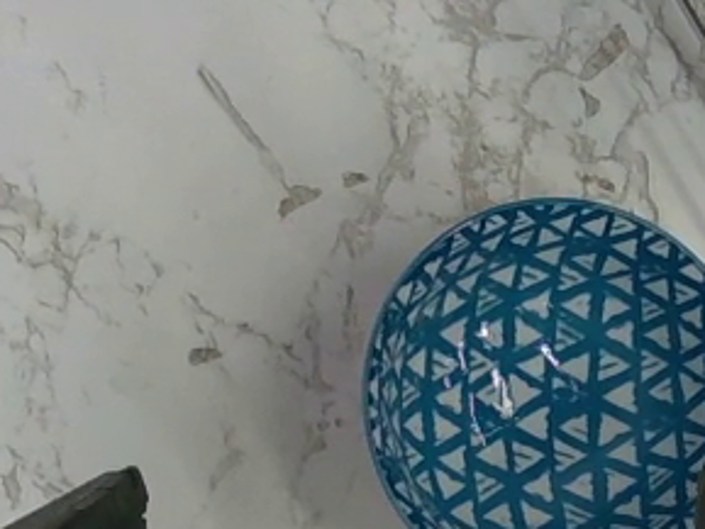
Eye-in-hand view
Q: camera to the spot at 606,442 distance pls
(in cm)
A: I'd estimate 30.8 cm.
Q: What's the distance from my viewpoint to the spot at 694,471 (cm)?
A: 28.1 cm or so.
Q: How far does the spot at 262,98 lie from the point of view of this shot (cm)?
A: Its depth is about 34.3 cm.
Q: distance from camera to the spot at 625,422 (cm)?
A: It's about 30.8 cm away.
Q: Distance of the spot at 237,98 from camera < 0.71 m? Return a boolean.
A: true
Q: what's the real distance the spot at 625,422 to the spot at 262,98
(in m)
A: The distance is about 0.167 m.
